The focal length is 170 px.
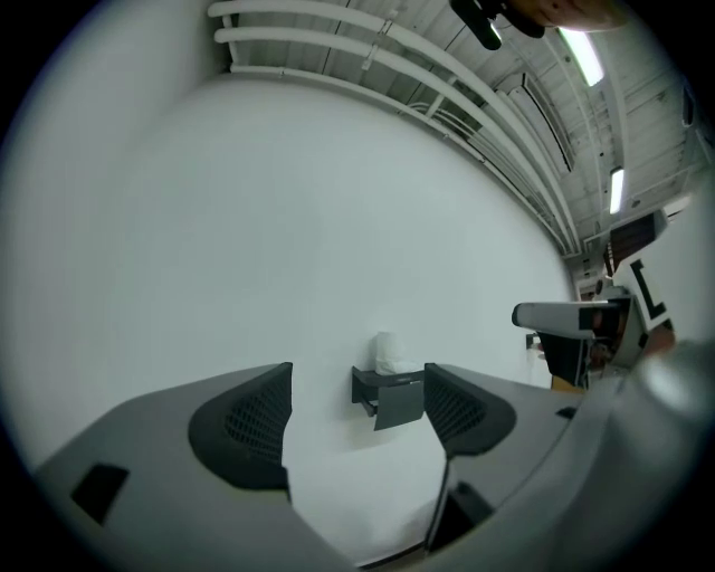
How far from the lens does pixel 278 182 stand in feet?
1.35

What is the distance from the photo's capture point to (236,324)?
308 millimetres

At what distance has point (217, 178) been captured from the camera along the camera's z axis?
1.130 ft

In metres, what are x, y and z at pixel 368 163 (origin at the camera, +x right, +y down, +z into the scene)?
(0.034, -0.458, 0.559)

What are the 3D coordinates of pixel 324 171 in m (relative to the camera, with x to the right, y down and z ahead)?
(-0.111, -0.363, 0.477)

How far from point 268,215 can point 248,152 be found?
267 mm

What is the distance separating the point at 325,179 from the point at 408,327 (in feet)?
1.69

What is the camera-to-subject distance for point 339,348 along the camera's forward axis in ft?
1.25

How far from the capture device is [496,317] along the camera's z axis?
2.135ft

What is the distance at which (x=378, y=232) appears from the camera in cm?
49.5

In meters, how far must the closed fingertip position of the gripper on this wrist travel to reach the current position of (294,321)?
0.29

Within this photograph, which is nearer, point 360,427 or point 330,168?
point 360,427

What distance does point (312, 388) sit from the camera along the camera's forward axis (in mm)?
337

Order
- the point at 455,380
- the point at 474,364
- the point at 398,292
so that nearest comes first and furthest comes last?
the point at 455,380 < the point at 398,292 < the point at 474,364

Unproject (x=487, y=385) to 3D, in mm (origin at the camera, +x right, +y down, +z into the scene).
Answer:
(49, 39, 49)

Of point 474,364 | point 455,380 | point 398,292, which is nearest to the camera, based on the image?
point 455,380

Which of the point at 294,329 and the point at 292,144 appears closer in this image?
the point at 294,329

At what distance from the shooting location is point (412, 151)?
27.78 inches

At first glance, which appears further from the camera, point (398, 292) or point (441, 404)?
point (398, 292)

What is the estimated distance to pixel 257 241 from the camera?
1.185 ft

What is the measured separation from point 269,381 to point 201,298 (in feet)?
1.23

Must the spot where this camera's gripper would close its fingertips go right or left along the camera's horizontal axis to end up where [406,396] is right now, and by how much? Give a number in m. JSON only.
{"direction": "right", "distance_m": 0.088}

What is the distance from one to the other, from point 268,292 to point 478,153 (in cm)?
159.6

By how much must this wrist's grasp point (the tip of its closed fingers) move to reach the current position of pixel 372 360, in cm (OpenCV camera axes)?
(2.6, 13.8, 29.2)

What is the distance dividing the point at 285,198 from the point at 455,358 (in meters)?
0.72

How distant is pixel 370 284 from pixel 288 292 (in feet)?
0.68

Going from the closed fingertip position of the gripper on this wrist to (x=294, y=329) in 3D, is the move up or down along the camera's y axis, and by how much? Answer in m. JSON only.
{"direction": "down", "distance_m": 0.046}
